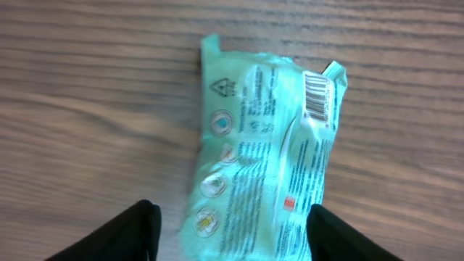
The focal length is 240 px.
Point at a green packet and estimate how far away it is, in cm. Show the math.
Location: (272, 101)
Opposite edges: (202, 147), (328, 161)
Size in the image = √((328 - 202)² + (161 - 147)²) = 127 px
Actual size ≈ 6.5 cm
Distance = focal length × actual size / size in the image = 240 × 6.5 / 127 = 12.3 cm
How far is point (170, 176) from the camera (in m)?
0.15
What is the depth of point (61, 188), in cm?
14.5
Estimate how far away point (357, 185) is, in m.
0.15
